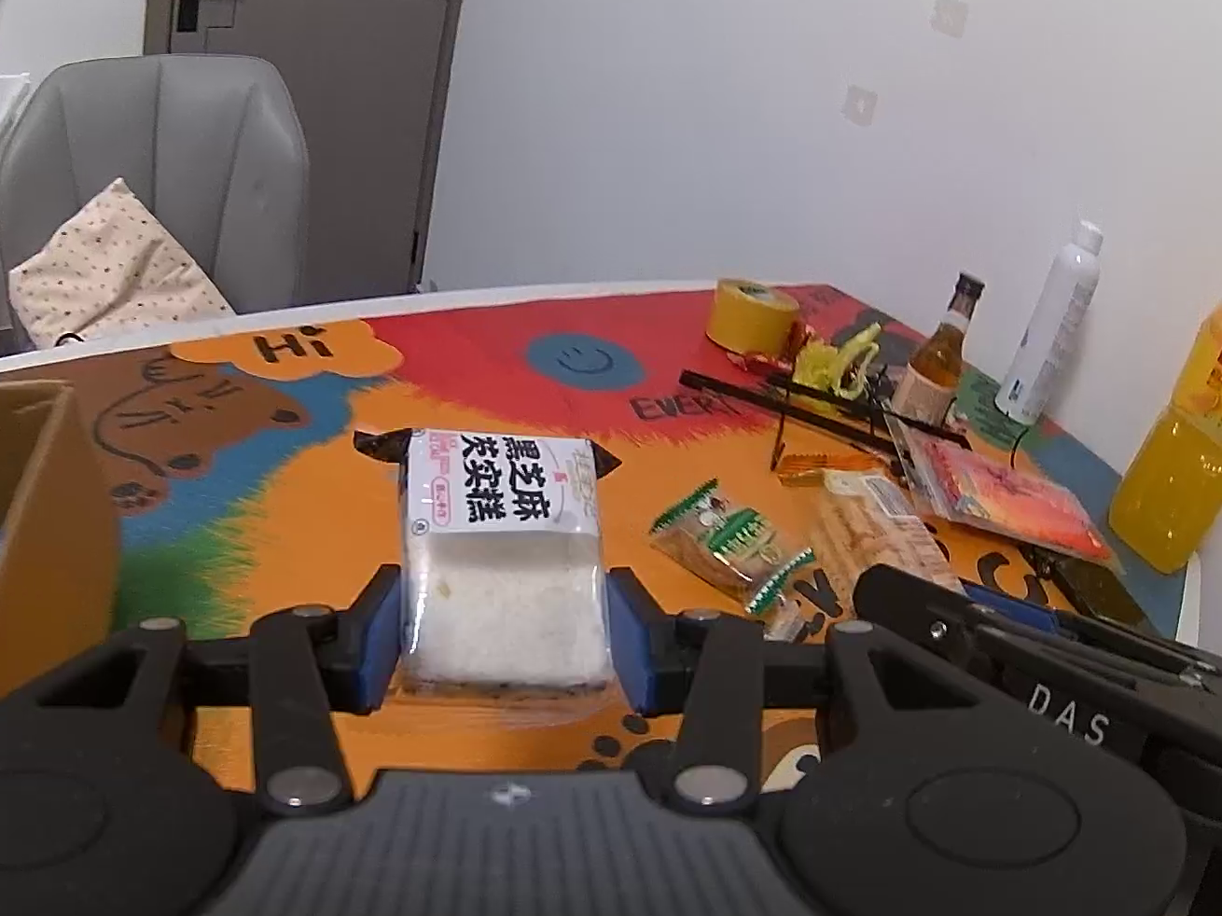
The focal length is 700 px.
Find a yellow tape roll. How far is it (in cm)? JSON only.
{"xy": [749, 312], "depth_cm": 59.1}
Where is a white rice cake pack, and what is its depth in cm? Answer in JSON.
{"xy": [502, 541], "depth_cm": 14.6}
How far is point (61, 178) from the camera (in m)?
0.80
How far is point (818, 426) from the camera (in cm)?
50.7
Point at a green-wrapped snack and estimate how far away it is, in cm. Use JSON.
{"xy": [735, 541], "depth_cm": 34.7}
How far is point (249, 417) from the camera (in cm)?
40.8
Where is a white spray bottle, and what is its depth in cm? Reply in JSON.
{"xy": [1052, 336], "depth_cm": 57.0}
